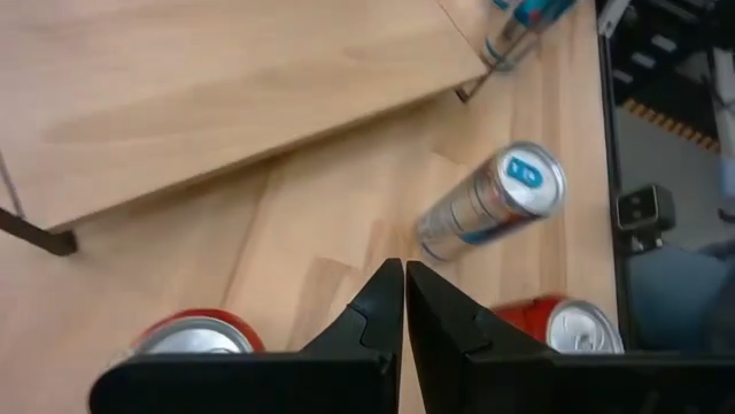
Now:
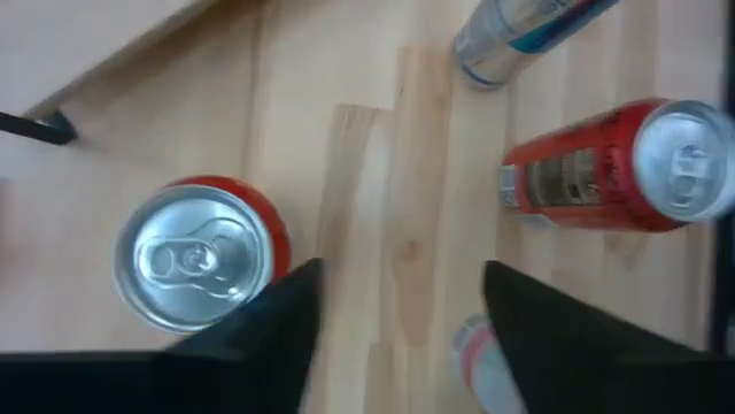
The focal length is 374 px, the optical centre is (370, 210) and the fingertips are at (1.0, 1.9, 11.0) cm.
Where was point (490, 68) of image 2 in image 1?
[443, 249]
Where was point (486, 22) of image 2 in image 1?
[442, 215]
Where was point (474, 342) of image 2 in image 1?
out of view
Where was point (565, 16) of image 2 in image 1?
[497, 228]
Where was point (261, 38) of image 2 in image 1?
[264, 195]
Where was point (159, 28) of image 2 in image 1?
[193, 178]
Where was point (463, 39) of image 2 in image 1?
[424, 223]
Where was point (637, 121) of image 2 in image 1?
[549, 308]
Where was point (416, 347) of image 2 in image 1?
out of view
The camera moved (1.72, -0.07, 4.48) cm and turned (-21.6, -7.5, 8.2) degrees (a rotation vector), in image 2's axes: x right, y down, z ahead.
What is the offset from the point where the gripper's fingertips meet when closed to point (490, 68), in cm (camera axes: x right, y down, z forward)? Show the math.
Match in image 1: (443, 249)
Lens distortion: small, but the parallax is too slight for a reliable depth
Estimated depth ≈ 24.4 cm
Right of the camera = (x - centre x) · depth / focal length = (490 - 370) · 24.4 / 374 = 7.8 cm
Down from the camera = (y - centre y) · depth / focal length = (68 - 210) · 24.4 / 374 = -9.3 cm
Offset = (right, down, depth) - fingertips = (7.8, -9.3, 24.4) - (1.0, 1.9, 11.0) = (6.8, -11.2, 13.4) cm
Would the fingertips close on that exact spot? no
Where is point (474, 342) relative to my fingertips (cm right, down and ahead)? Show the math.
Match in image 1: out of view, so can't triangulate
Estimated depth ≈ 23.6 cm
Right of the camera = (x - centre x) · depth / focal length = (474 - 370) · 23.6 / 374 = 6.6 cm
Down from the camera = (y - centre y) · depth / focal length = (342 - 210) · 23.6 / 374 = 8.3 cm
Offset = (right, down, depth) - fingertips = (6.6, 8.3, 23.6) - (1.0, 1.9, 11.0) = (5.6, 6.4, 12.6) cm
Would the fingertips close on that exact spot? no
